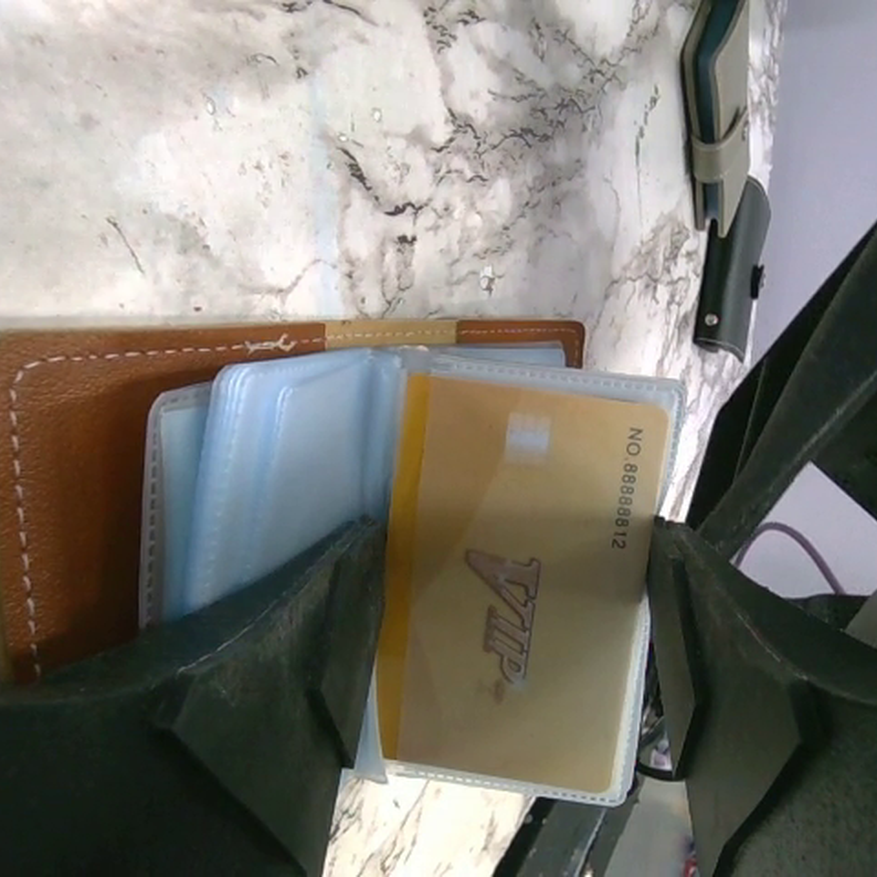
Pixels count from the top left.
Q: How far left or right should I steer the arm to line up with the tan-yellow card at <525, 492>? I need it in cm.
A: right: 0.3
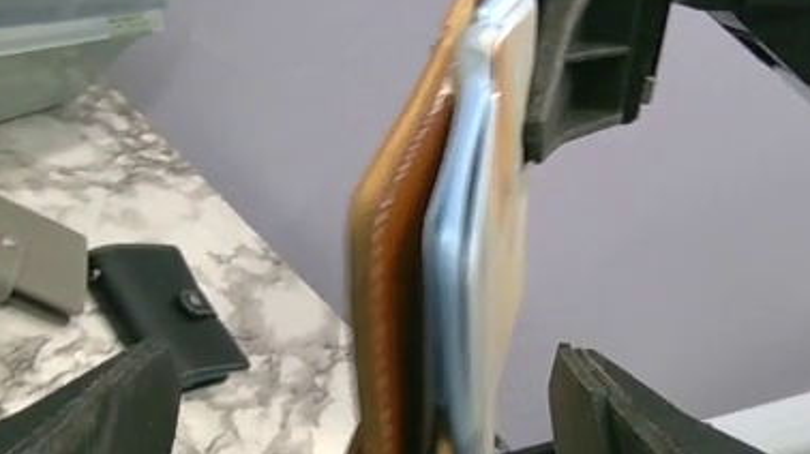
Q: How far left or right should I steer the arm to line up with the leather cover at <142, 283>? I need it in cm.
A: left: 15.6
